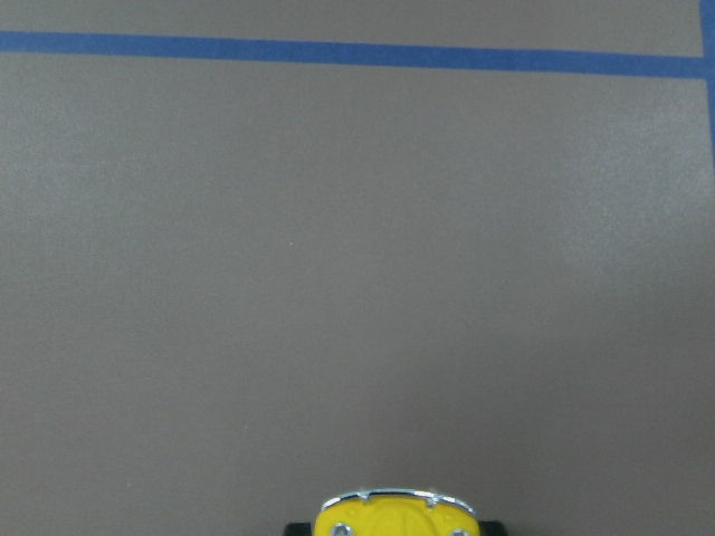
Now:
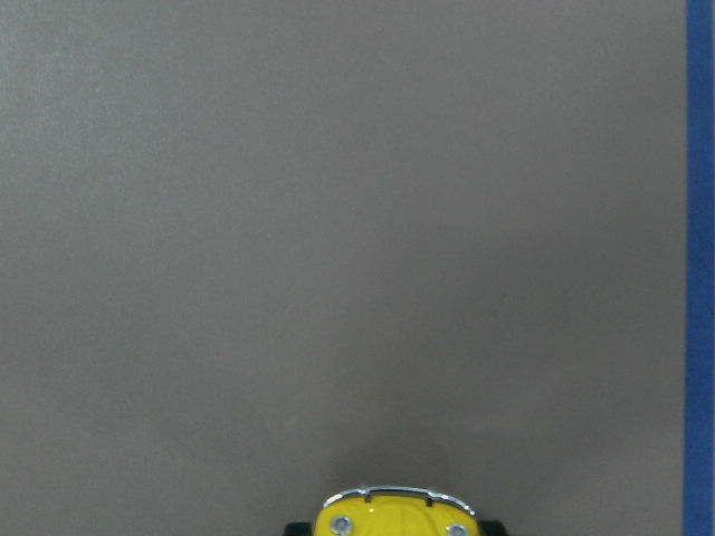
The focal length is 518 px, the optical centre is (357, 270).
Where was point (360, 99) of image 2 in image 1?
[421, 453]
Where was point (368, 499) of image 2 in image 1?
moved
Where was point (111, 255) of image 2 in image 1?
out of view
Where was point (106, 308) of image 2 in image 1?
out of view
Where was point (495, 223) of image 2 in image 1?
out of view
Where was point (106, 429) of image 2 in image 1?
out of view
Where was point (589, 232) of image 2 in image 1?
out of view
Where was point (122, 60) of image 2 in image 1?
[197, 432]
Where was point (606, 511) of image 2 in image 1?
out of view
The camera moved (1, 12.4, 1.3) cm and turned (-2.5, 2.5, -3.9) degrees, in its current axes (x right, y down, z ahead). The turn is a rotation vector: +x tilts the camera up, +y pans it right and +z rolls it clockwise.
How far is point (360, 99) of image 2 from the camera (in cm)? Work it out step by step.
Match in image 1: (421, 453)
Lens distortion: small
With the camera's turn undone = (421, 453) rotated by (2.5, -2.5, 3.9) degrees = (386, 430)
Shift in y = 430 - 99 = 331 px
Pixels from centre = 430 - 270 = 160 px
Depth = (focal length * move down - pixels from centre * move ahead) / shift = (518 * 12.4 - 160 * 1.3) / 331 = (6423.2 - 208) / 331 = 6215.2 / 331 = 18.8 cm
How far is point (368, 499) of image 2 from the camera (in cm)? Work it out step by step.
Match in image 1: it moved, so can't triangulate
Estimated depth ~ 15.1 cm
